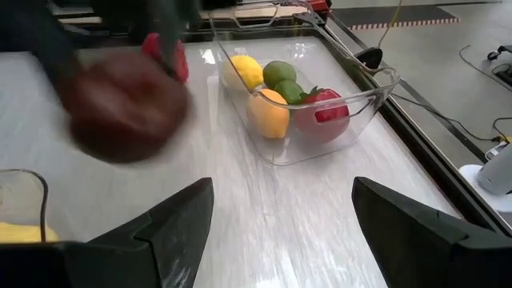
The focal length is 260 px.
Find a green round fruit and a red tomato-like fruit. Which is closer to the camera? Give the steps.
Green round fruit: at (278, 70), depth: about 40.2 cm
Red tomato-like fruit: at (322, 122), depth: about 29.1 cm
Depths: 29.1 < 40.2
Closer: red tomato-like fruit
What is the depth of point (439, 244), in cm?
6.1
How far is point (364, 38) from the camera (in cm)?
269.3
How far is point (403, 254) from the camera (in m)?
0.075
